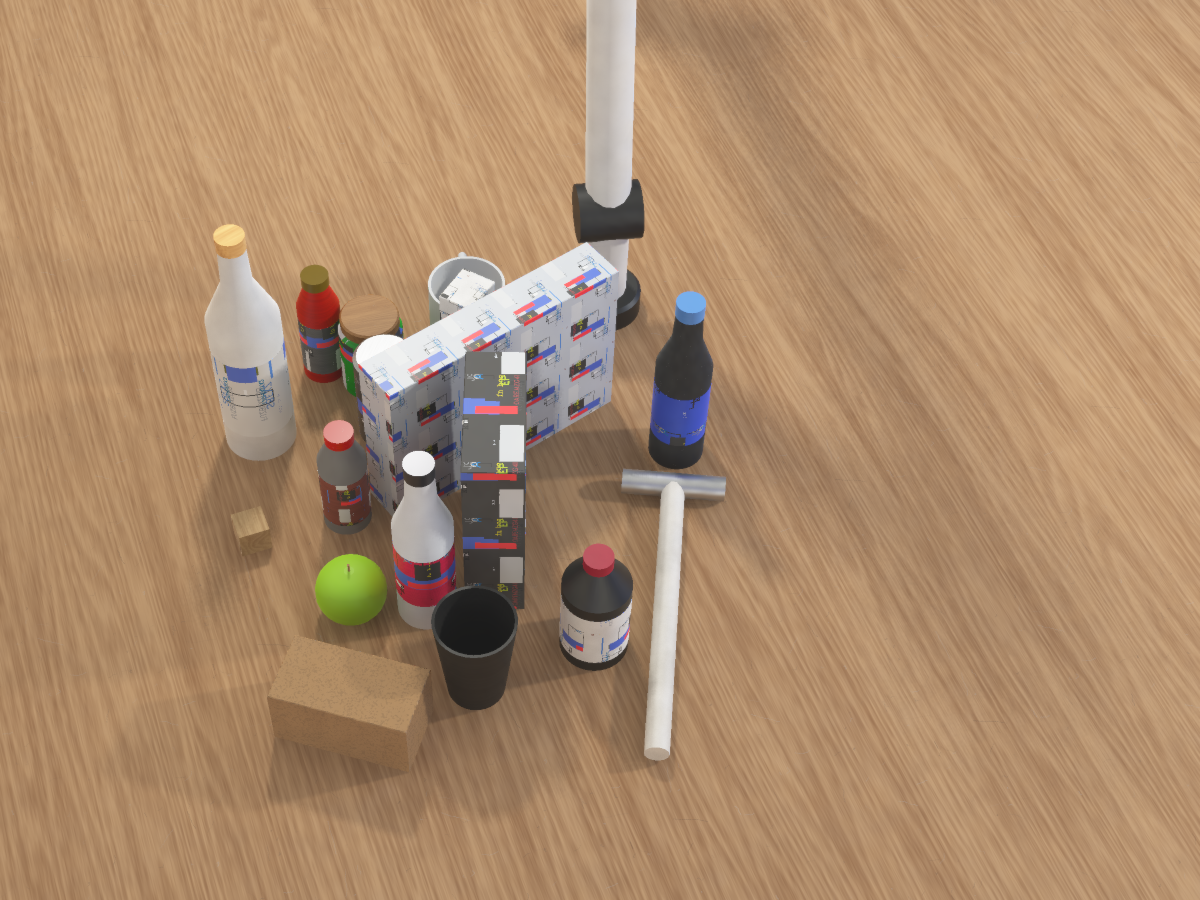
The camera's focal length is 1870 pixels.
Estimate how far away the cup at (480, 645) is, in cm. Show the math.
True size: about 12.2 cm
Edge pixels: (465, 586), (495, 703)
Apparent size = sqrt((495 - 465)^2 + (703 - 586)^2) = 121 px
Depth = focal length * true size / apparent size = 1870 * 12.2 / 121 = 188.5 cm
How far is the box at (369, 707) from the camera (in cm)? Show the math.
True size: about 15.1 cm
Edge pixels: (273, 682), (427, 723)
Apparent size = sqrt((427 - 273)^2 + (723 - 682)^2) = 159 px
Depth = focal length * true size / apparent size = 1870 * 15.1 / 159 = 177.6 cm
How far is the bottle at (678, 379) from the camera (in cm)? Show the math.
True size: about 5.9 cm
Edge pixels: (654, 377), (711, 382)
Apparent size = sqrt((711 - 654)^2 + (382 - 377)^2) = 57 px
Depth = focal length * true size / apparent size = 1870 * 5.9 / 57 = 193.6 cm
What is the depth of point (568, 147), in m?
2.346
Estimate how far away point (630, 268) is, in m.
2.216
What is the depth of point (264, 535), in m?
1.922
